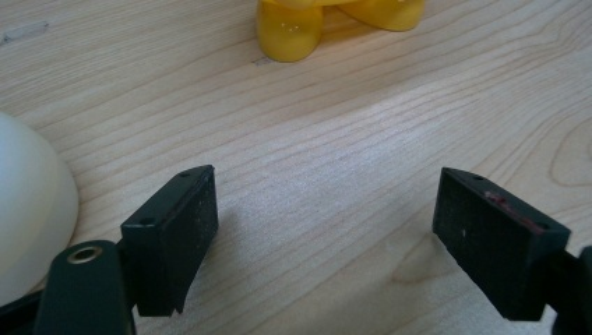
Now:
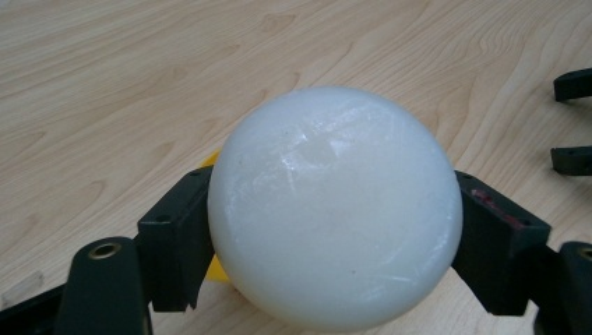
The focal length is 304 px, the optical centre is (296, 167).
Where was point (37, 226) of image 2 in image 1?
out of view
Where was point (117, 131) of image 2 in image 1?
out of view
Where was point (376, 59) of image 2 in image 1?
out of view
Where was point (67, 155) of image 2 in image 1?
out of view
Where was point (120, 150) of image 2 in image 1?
out of view
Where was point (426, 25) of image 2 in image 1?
out of view
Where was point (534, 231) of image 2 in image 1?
on the gripper
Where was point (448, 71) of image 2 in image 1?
out of view
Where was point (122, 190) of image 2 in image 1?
out of view
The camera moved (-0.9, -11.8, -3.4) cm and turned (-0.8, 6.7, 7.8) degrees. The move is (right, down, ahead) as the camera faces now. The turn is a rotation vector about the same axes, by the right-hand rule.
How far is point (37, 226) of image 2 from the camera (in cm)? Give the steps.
In image 1: out of view, so can't triangulate
Depth ≈ 18.4 cm
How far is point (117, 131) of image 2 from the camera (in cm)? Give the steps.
In image 1: out of view, so can't triangulate
Depth ≈ 22.0 cm
